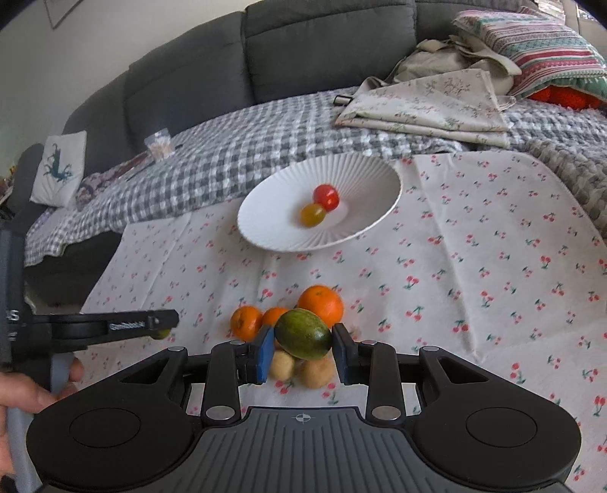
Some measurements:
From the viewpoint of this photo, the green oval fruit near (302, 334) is 13.0 centimeters away.
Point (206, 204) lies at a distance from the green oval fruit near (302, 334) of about 42.2 centimeters.
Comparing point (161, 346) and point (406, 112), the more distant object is point (406, 112).
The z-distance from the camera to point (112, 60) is 90.2 centimeters.
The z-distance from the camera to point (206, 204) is 48.8 centimeters.
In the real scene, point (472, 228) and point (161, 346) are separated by 38.9 centimeters, point to point.
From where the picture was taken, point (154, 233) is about 50.2 centimeters away.
